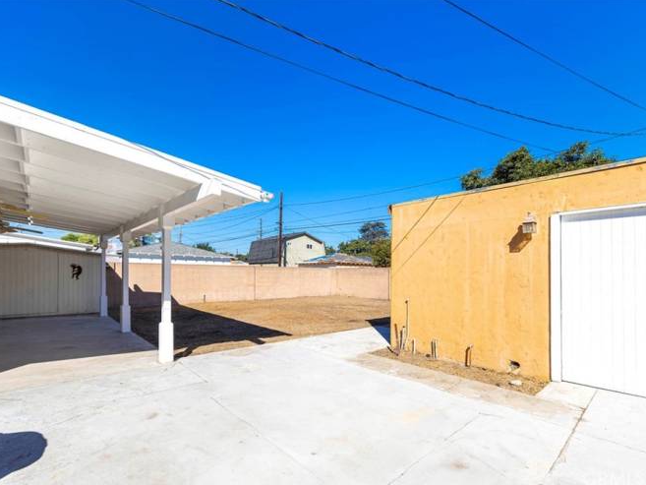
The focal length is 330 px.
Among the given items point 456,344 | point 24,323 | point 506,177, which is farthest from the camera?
point 506,177

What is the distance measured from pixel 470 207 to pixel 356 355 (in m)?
3.48

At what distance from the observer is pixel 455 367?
5.52m

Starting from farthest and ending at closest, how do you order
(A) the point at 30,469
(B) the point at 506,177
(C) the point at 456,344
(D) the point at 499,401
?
1. (B) the point at 506,177
2. (C) the point at 456,344
3. (D) the point at 499,401
4. (A) the point at 30,469

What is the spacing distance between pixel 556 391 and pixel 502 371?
2.93ft

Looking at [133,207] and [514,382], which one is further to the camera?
[133,207]

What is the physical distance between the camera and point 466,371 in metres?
5.28

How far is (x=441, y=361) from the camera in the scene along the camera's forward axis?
5.90m

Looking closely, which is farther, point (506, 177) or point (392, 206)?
point (506, 177)

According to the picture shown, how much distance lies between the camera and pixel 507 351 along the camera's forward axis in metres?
5.05

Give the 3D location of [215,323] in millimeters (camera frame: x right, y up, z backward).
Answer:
(-3369, -2581, -10836)

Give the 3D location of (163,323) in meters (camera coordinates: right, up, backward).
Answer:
(-2.77, -1.42, -6.02)

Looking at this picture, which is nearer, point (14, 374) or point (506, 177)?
point (14, 374)

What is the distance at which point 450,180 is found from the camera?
1969 cm

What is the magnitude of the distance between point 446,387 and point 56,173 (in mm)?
6180

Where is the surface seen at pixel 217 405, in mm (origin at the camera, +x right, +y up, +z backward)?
(-1220, -1924, -3996)

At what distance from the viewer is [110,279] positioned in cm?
1482

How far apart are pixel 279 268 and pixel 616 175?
16820 mm

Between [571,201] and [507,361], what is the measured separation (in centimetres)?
257

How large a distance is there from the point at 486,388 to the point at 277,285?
15.7 metres

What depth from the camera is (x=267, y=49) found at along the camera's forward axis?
5846 mm

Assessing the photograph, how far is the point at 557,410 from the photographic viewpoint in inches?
143

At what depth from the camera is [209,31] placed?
16.7 ft
